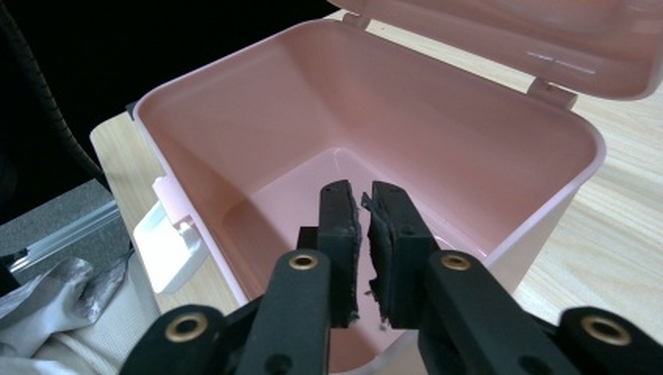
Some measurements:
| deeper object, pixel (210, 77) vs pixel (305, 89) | pixel (305, 89) |
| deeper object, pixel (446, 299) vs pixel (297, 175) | pixel (297, 175) |
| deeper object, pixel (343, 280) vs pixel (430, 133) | pixel (430, 133) |
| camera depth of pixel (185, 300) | 25.7 centimeters |
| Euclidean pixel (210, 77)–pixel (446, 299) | 21.8 centimeters |
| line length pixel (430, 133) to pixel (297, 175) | 13.7 centimeters |
